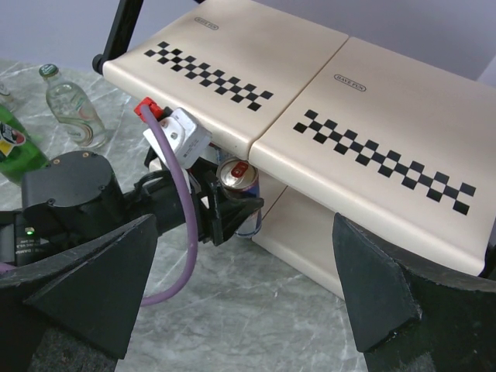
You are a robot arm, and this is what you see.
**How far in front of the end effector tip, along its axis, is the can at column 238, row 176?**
167 mm.

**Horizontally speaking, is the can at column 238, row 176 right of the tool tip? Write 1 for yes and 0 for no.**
0

